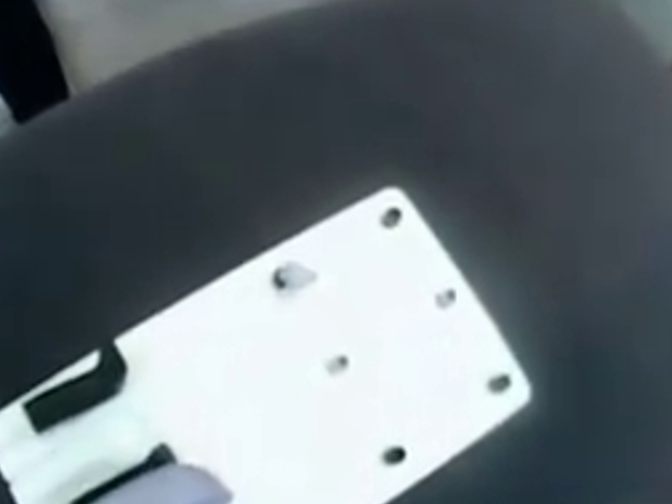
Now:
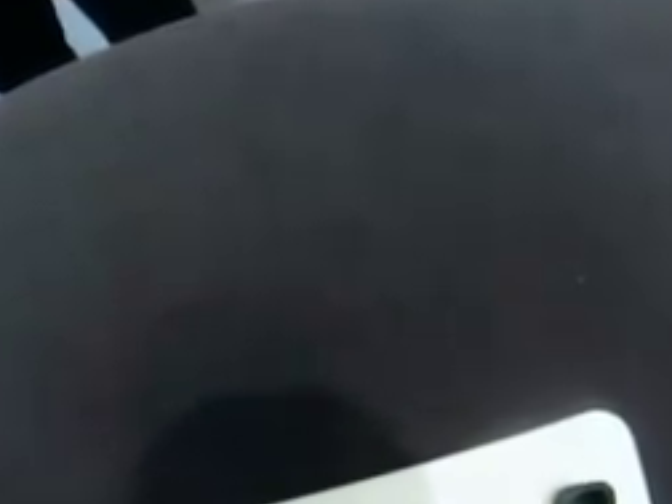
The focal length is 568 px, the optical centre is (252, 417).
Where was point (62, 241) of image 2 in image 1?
[146, 172]
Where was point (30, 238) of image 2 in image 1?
[126, 173]
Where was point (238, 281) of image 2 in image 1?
[239, 174]
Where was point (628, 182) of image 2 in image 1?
[386, 107]
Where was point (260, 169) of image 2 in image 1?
[231, 129]
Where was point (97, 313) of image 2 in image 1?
[179, 198]
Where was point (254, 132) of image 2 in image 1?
[222, 113]
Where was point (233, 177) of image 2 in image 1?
[220, 134]
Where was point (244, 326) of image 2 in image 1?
[247, 190]
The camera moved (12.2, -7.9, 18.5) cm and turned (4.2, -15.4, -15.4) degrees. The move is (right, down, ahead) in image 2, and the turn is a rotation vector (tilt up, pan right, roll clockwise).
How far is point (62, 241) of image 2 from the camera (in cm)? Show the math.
Match in image 1: (146, 172)
Lens distortion: too large to triangulate
Depth ≈ 16.1 cm
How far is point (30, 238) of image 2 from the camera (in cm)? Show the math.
Match in image 1: (126, 173)
Lens distortion: too large to triangulate
Depth ≈ 16.5 cm
